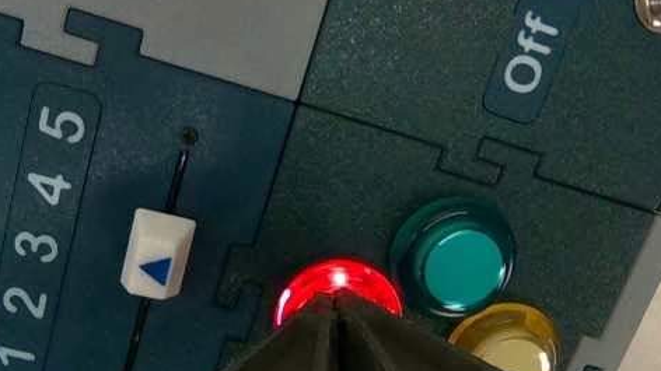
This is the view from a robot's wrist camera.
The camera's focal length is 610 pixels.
Does the green button @ column 467, row 262 fit in 3 centimetres of space side to side?
=> Yes
